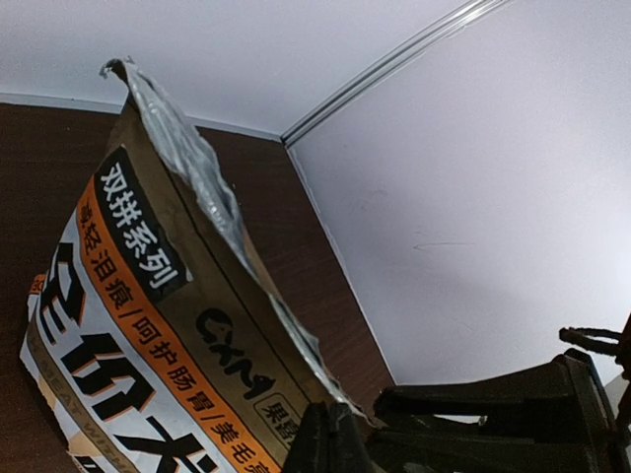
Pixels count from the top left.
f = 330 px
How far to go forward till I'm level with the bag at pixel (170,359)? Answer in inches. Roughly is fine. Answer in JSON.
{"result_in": 1}

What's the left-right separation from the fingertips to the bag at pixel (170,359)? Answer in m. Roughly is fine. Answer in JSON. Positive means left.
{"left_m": 0.06}

